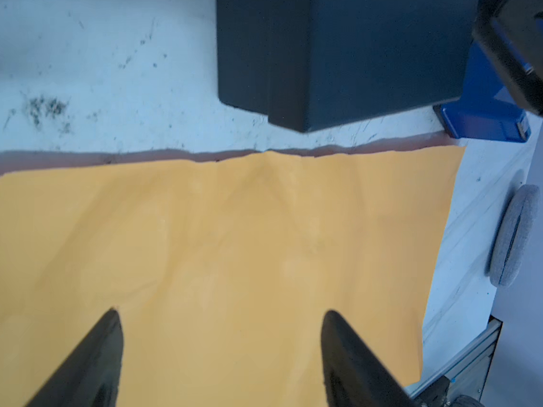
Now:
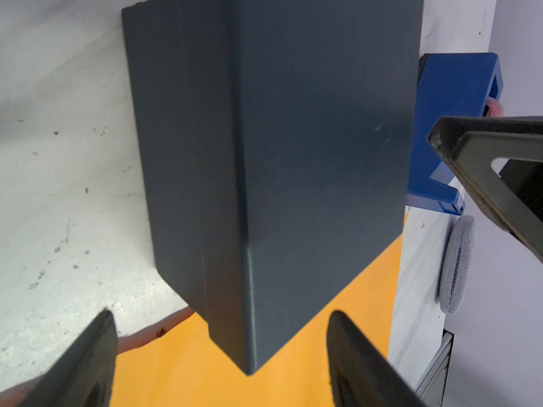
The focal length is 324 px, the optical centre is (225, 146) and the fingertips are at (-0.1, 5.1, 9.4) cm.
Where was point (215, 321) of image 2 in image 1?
[275, 104]
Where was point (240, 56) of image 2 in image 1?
out of view
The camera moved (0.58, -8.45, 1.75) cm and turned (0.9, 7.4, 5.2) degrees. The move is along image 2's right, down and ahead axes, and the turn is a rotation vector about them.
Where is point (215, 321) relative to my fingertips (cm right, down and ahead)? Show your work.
Same point in image 1: (275, 104)
Lens distortion: small
Corrected for the turn = (275, 104) rotated by (-0.9, -7.4, -5.2) degrees = (229, 107)
Shift in y = 107 - 321 = -214 px
Pixels from centre = 107 - 146 = -39 px
Depth = (focal length · move down - pixels from centre · move ahead) / shift = (324 · (-8.45) - (-39) · 1.75) / (-214) = (-2737.8 - (-68.25)) / (-214) = -2669.55 / (-214) = 12.5 cm
Right of the camera ≈ -0.4 cm
Down from the camera ≈ 6.3 cm
Offset = (right, down, depth) - fingertips = (-0.4, 6.3, 12.5) - (-0.1, 5.1, 9.4) = (-0.3, 1.2, 3.1) cm
Between the fingers? no
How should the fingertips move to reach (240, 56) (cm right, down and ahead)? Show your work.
Same point in image 1: out of view, so can't triangulate
Depth by eye ≈ 9.1 cm
Right of the camera = (x - centre x) · depth / focal length = (240 - 225) · 9.1 / 324 = 0.4 cm
Down from the camera = (y - centre y) · depth / focal length = (56 - 146) · 9.1 / 324 = -2.5 cm
Offset = (right, down, depth) - fingertips = (0.4, -2.5, 9.1) - (-0.1, 5.1, 9.4) = (0.5, -7.6, -0.3) cm
Between the fingers? no
